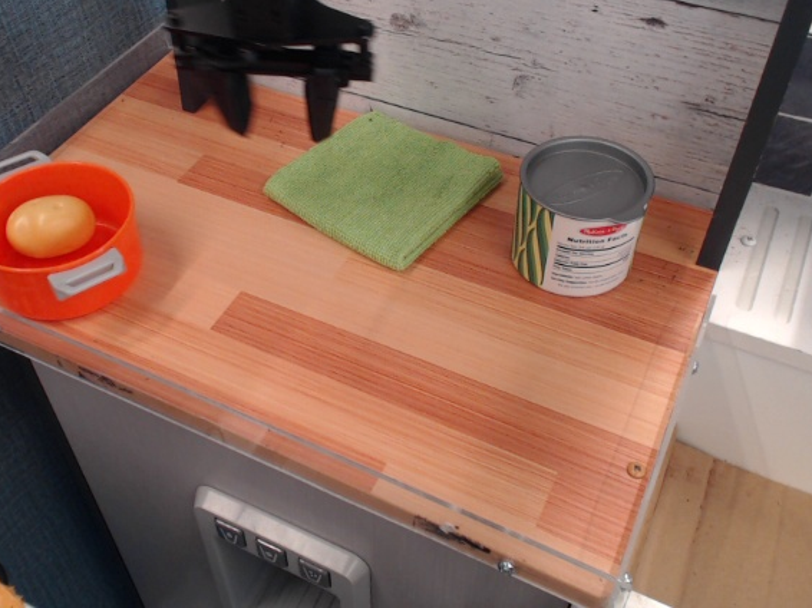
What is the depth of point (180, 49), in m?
0.438
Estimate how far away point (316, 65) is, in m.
0.424
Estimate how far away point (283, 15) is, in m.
0.401
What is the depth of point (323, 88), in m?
0.431
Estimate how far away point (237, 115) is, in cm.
45.6
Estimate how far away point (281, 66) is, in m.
0.436
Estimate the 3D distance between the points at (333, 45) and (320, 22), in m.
0.013
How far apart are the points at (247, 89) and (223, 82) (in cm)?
3.7
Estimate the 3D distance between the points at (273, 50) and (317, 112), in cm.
3.8
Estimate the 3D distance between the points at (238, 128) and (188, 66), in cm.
4.2
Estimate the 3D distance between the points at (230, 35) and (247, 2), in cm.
2.5
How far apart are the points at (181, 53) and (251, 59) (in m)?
0.036
